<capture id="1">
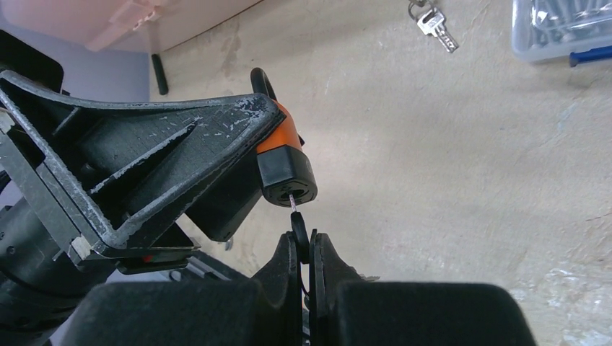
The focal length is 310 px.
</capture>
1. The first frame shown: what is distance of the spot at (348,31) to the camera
roughly 30.8 centimetres
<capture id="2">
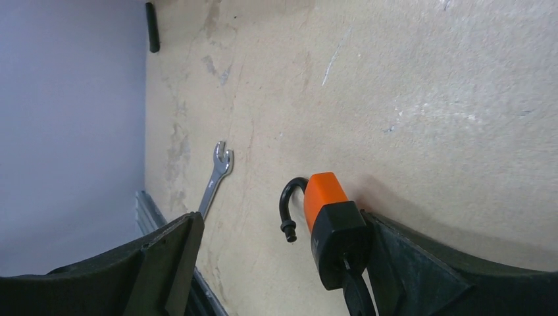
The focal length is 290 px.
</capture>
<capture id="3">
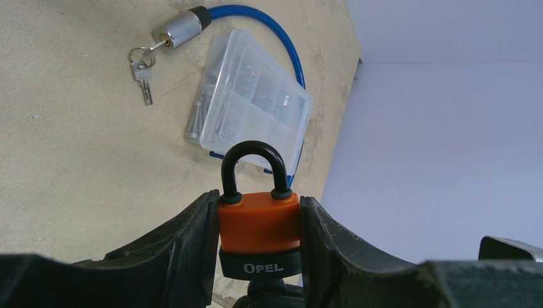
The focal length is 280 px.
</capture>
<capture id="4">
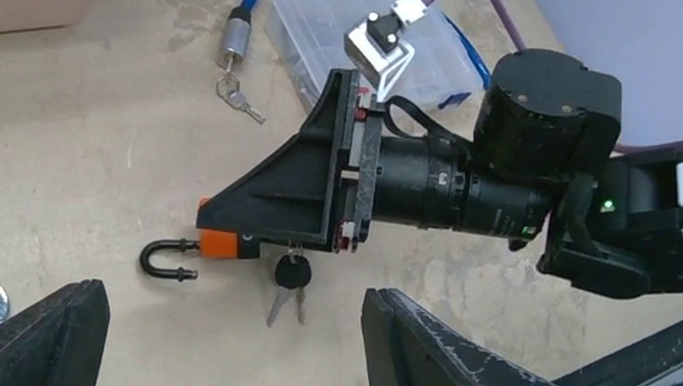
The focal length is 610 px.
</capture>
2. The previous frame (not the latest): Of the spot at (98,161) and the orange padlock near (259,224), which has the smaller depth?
the orange padlock near (259,224)
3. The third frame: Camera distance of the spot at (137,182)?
roughly 26.7 centimetres
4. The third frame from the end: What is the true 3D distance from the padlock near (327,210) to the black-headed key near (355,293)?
roughly 3.6 centimetres
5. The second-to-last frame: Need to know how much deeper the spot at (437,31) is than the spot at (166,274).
roughly 54.9 centimetres
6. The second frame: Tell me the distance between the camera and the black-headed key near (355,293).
roughly 11.8 centimetres
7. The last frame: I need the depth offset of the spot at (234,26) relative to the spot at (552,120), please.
roughly 20.8 centimetres
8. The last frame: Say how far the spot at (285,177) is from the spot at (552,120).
roughly 14.5 centimetres
